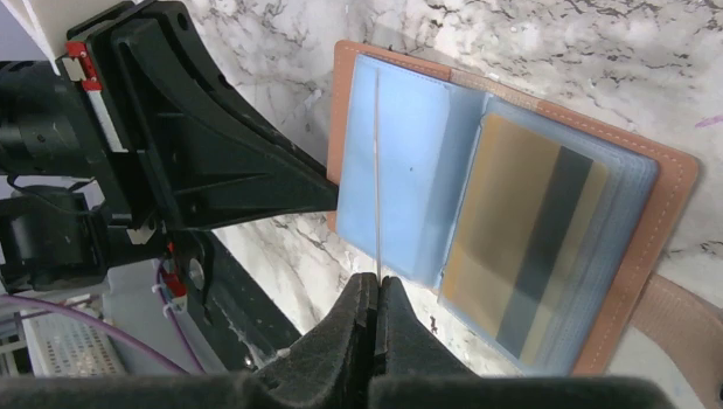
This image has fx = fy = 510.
Q1. Is the separation between point (370, 319) and the camera under 70 millimeters? True or false?
A1. False

Q2. What depth would a depth sensor at the camera report for point (284, 83)?
A2. 321 millimeters

Q3. From the camera, how far is point (305, 196)?
A3. 261 millimeters

Q4. How far does point (494, 248) lie from the point of view of this shot?
A4. 197 millimeters

Q5. Would you say point (606, 249) or point (345, 144) is farther from the camera?
A5. Point (345, 144)

Q6. Say the depth of point (437, 345).
A6. 90 millimeters

